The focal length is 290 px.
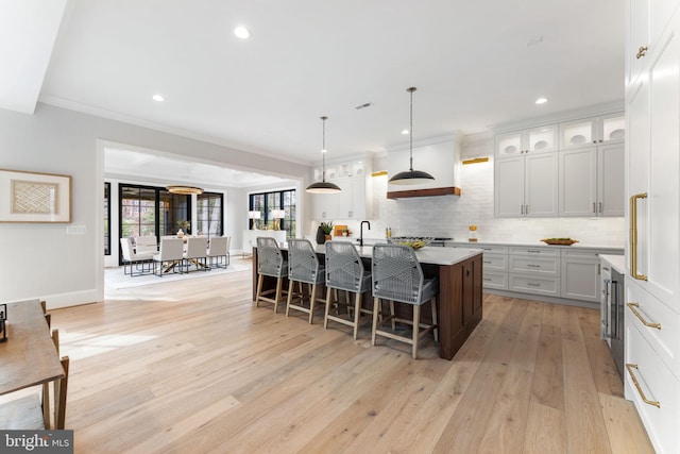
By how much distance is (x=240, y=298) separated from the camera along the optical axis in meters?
4.46

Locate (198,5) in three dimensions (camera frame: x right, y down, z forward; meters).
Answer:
(-1.05, -1.63, 2.14)

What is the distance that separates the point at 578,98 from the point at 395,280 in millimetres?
3536

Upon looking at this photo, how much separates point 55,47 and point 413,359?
4.22m

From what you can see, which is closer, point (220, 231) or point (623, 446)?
point (623, 446)

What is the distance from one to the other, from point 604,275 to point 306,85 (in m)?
3.64

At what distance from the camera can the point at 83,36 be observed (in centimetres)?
248

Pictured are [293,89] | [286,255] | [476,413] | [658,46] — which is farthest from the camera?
[286,255]

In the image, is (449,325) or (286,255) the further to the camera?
(286,255)

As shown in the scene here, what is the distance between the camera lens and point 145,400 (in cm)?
188

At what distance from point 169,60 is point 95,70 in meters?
0.92

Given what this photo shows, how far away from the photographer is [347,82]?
3320 mm

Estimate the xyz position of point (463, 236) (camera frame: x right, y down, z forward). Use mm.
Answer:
(2298, 178, 5387)

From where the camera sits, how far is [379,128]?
192 inches

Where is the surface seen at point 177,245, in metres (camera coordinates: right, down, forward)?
(-3.61, 0.40, 6.46)

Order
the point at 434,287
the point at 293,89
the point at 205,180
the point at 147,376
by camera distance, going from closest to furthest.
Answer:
the point at 147,376, the point at 434,287, the point at 293,89, the point at 205,180

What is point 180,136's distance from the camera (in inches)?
194

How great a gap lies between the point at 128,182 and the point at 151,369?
24.9 ft

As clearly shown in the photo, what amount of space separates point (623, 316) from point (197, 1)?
3792 mm

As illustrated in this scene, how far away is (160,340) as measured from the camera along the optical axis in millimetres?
2826

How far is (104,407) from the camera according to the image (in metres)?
1.80

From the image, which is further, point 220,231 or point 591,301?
point 220,231

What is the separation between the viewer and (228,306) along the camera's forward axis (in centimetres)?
401
